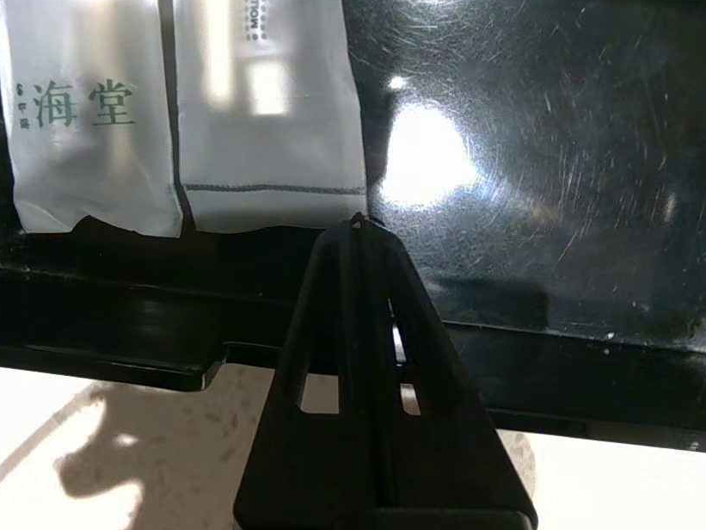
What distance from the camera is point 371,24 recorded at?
144mm

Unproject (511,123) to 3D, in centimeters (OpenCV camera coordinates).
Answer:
(4.1, -3.7, 14.9)

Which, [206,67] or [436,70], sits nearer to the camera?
[206,67]

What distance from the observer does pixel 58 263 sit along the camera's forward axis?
0.503 ft

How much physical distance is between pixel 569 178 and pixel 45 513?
7.14 inches

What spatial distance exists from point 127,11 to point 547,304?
128 millimetres

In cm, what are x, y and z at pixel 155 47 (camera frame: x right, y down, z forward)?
(-4.5, -4.9, 12.5)

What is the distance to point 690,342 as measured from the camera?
0.520ft

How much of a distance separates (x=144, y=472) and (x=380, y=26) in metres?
0.14

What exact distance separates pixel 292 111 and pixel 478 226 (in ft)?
0.19

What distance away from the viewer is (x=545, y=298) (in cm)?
15.7

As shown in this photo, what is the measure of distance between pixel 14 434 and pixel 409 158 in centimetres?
14.2

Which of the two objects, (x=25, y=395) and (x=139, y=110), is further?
(x=25, y=395)

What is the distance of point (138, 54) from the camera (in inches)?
4.90

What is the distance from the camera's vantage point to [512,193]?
0.500 ft

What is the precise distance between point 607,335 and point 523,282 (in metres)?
0.03

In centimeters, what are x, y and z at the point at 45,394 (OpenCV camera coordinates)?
(-9.3, 3.9, 16.1)

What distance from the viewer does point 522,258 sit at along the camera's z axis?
155mm

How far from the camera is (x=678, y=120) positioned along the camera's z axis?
0.15 m

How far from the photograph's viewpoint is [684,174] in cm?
15.2

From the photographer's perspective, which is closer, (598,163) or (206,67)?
(206,67)
